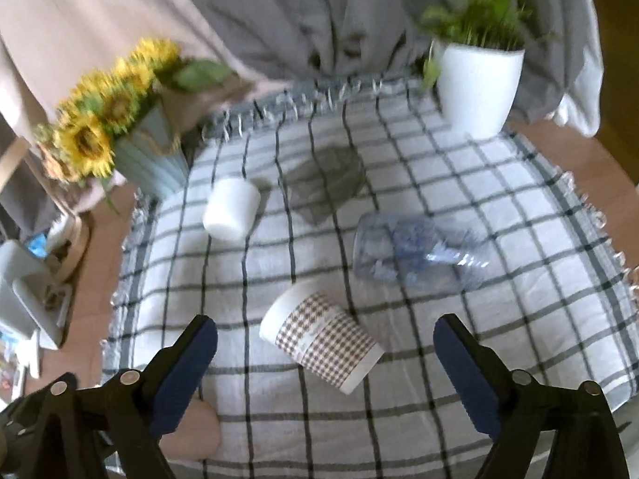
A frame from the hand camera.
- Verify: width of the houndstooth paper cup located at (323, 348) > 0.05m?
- Yes.
